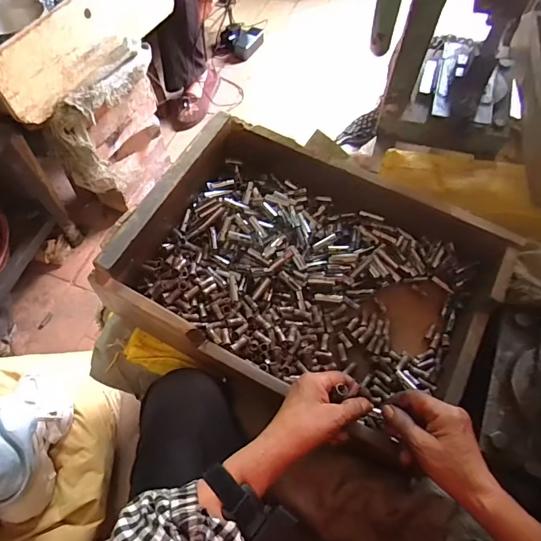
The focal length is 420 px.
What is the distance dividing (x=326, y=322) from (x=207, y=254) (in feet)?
0.631

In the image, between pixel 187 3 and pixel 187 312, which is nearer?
pixel 187 312

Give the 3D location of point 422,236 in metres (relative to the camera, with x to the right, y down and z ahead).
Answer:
(0.212, -0.045, 0.631)

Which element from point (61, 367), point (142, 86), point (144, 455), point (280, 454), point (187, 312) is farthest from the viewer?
point (142, 86)

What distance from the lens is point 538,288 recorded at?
22.75 inches

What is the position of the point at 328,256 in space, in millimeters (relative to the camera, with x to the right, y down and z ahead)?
(77, -18, 601)

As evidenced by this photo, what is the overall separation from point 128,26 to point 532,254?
35.27 inches

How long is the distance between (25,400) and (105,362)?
180 mm

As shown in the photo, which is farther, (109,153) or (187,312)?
(109,153)

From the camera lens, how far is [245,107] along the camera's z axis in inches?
56.19

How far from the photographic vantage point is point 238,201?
2.068ft

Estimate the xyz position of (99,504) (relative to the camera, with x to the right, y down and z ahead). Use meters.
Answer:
(-0.282, 0.385, 0.641)

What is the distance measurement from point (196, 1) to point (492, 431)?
4.427ft

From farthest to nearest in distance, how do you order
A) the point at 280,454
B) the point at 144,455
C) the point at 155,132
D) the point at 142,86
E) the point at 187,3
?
1. the point at 187,3
2. the point at 155,132
3. the point at 142,86
4. the point at 144,455
5. the point at 280,454

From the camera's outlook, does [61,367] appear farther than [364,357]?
Yes

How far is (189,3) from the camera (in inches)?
49.64

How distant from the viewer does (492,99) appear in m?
0.790

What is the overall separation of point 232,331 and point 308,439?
0.175 metres

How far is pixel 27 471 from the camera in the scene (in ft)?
1.878

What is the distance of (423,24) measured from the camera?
0.730 metres

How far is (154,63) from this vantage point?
1254 mm

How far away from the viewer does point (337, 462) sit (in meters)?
0.503

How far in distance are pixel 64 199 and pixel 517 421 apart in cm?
116.0
